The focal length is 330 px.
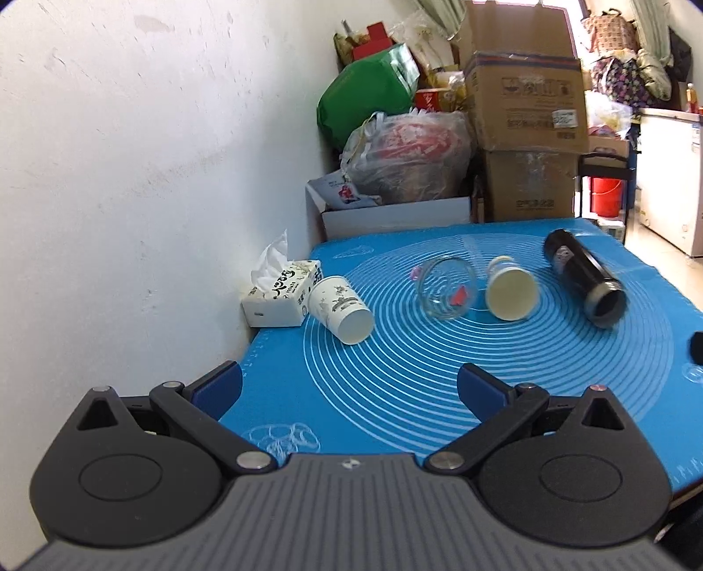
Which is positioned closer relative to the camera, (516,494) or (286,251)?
(516,494)

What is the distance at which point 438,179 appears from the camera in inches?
29.68

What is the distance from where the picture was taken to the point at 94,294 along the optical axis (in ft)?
0.744

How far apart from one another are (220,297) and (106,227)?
0.200 meters

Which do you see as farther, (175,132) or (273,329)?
(273,329)

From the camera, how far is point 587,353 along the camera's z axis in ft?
0.968

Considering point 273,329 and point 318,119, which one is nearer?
point 273,329

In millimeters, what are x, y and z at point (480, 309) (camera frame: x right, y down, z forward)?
(173, 32, 419)

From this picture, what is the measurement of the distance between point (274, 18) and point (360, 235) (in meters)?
0.619

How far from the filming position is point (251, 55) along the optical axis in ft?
1.666

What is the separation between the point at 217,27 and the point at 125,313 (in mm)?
483

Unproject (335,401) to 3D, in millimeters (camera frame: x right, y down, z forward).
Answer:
(-17, 120, 325)

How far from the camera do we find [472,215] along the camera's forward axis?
73.0 cm

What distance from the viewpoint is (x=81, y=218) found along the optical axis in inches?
8.39

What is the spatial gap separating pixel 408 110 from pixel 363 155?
190 mm

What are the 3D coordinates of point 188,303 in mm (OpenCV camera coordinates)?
(-197, 22, 359)

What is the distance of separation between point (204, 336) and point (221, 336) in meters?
0.034

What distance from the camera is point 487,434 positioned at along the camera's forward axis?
68mm

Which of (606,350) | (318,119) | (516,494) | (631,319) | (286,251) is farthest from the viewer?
(318,119)

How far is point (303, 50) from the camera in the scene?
798mm

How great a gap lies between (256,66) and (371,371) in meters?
0.605

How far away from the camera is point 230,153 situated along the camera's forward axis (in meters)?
0.460

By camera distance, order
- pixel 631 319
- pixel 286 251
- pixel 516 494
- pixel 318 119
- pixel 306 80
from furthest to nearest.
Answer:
pixel 318 119 → pixel 306 80 → pixel 286 251 → pixel 631 319 → pixel 516 494
